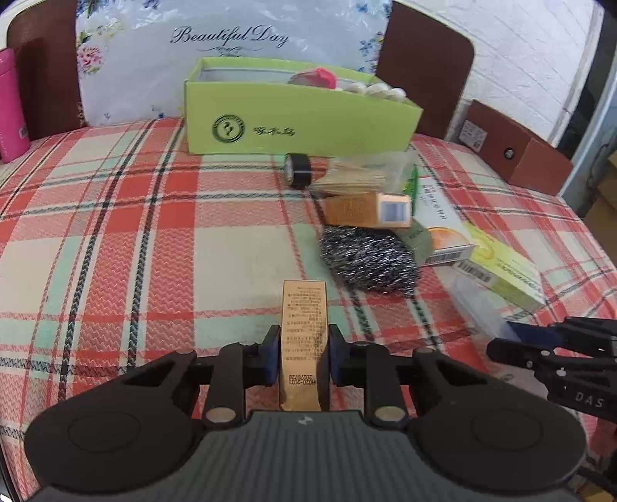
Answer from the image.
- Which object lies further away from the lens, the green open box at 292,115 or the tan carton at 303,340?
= green open box
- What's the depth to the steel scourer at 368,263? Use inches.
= 8
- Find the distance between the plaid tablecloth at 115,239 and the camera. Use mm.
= 199
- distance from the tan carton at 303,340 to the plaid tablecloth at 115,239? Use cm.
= 18
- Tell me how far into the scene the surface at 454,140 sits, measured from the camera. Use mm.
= 552
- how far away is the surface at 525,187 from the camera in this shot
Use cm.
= 47
